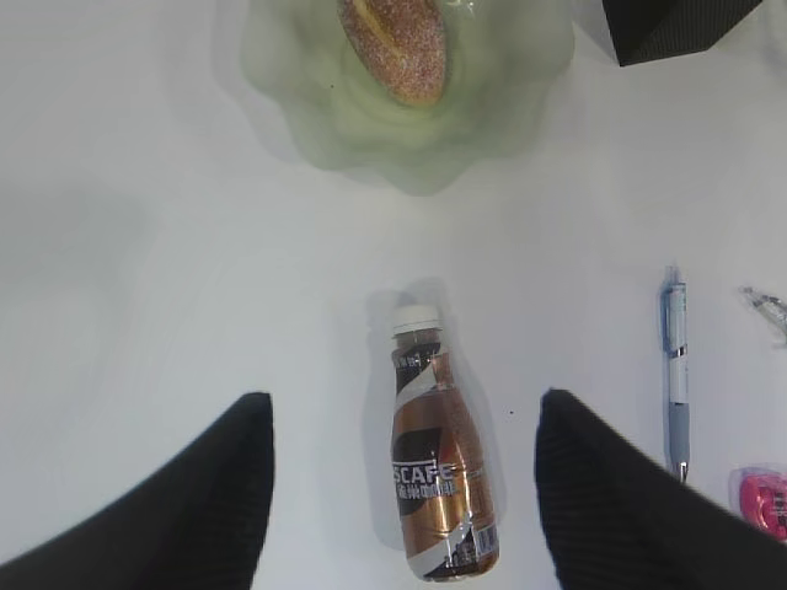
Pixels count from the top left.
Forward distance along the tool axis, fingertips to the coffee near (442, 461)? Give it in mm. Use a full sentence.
In the gripper's forward direction, the gap from the tips to the coffee near (442, 461) measures 196 mm.
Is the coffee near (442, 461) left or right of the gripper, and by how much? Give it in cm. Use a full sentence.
Measured sideways from the fingers, the position of the coffee near (442, 461) is 2.5 cm right.
